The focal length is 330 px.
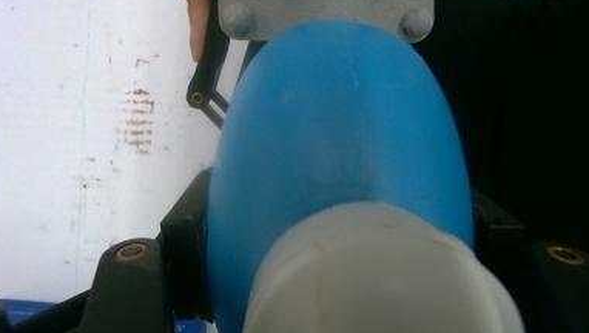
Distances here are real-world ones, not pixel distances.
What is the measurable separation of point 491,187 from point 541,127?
9.3 cm

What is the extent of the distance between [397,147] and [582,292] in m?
0.045

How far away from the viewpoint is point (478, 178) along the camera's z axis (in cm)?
44.5

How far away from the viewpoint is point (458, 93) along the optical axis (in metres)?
0.454

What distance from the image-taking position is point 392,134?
76 millimetres

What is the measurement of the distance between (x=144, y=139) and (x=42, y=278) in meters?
0.207

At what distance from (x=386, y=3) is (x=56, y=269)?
17.98 inches

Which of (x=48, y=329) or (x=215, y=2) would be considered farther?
(x=215, y=2)

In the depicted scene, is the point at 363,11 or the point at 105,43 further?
the point at 105,43

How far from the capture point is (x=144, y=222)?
0.383 meters

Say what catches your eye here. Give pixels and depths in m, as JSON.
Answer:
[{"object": "white cap", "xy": [381, 287], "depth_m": 0.055}, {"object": "blue bottle", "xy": [335, 134], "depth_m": 0.076}]

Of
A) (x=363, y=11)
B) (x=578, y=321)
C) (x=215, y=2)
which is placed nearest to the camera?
(x=578, y=321)

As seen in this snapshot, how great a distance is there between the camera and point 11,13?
1.161ft

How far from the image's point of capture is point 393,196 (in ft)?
0.237

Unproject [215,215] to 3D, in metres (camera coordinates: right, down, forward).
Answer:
(-0.020, 0.012, 0.086)

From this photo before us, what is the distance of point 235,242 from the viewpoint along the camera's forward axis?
80 mm

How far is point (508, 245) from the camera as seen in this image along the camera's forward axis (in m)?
0.084

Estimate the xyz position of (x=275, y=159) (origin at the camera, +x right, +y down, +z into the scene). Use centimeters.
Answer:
(-0.5, -0.2, 7.8)
